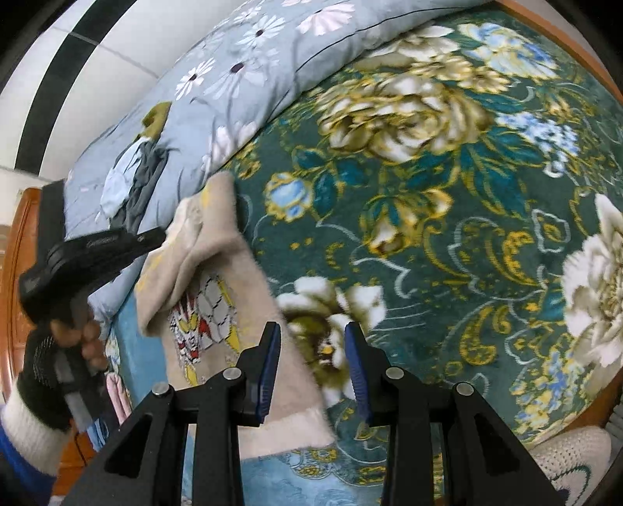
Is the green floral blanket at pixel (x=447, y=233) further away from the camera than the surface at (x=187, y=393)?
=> Yes.
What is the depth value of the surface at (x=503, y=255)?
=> 7.2 inches.
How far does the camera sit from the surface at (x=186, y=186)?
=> 15.8 inches.
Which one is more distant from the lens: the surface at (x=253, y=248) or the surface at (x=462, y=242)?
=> The surface at (x=253, y=248).
